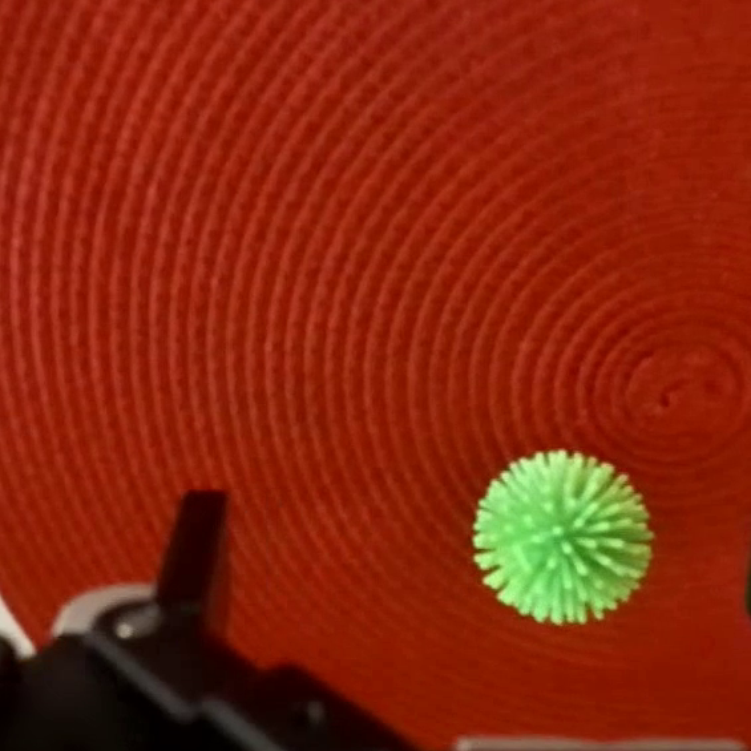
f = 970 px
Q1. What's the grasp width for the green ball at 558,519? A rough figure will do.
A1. About 4 cm.

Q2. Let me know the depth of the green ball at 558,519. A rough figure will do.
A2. About 21 cm.

